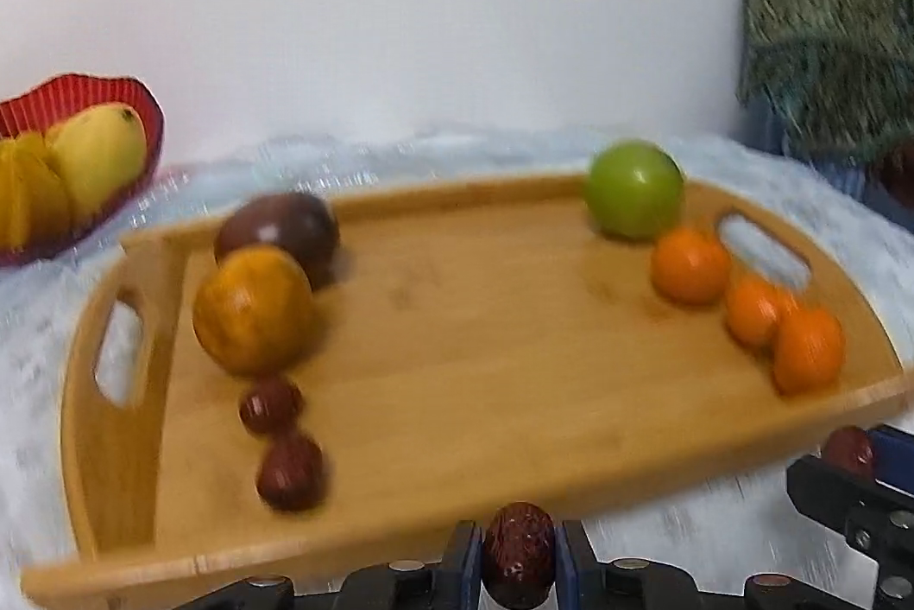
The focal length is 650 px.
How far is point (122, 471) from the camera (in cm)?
19.6
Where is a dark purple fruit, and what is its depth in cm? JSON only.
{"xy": [297, 219], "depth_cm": 29.4}
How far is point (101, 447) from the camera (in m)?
0.195
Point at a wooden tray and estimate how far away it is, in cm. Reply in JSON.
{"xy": [498, 356], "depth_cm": 28.0}
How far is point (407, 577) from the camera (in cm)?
10.0
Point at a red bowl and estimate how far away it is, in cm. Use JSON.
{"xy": [66, 95], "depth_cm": 43.3}
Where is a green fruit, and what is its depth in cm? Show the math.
Location: (633, 193)
Edges: (584, 190), (683, 190)
Size in the image = 683 - 584 = 99 px
Physical size ~ 5.7 cm
Depth = focal length * physical size / size in the image = 650 * 5.7 / 99 = 37.4 cm
